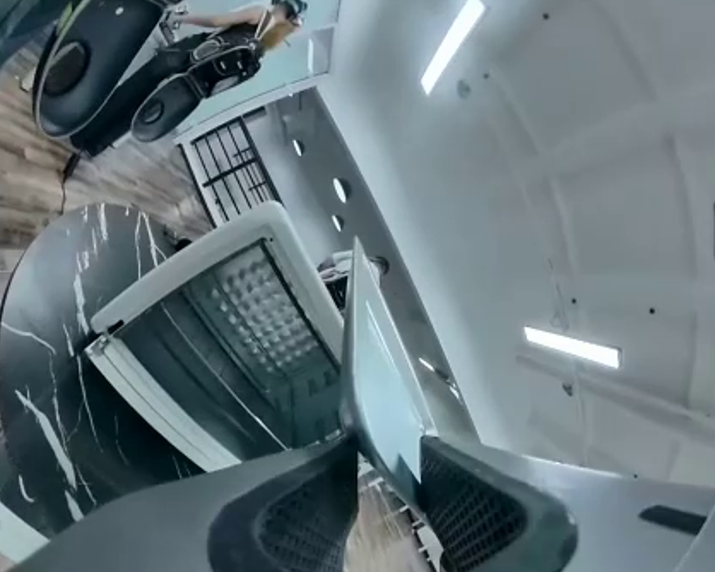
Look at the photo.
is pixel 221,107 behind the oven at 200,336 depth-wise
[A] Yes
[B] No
[A]

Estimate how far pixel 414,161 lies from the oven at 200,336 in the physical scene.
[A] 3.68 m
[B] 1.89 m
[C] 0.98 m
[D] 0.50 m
[A]

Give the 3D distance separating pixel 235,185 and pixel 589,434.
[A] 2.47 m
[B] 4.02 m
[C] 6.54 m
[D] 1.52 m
[C]

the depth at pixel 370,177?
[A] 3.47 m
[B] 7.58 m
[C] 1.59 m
[A]

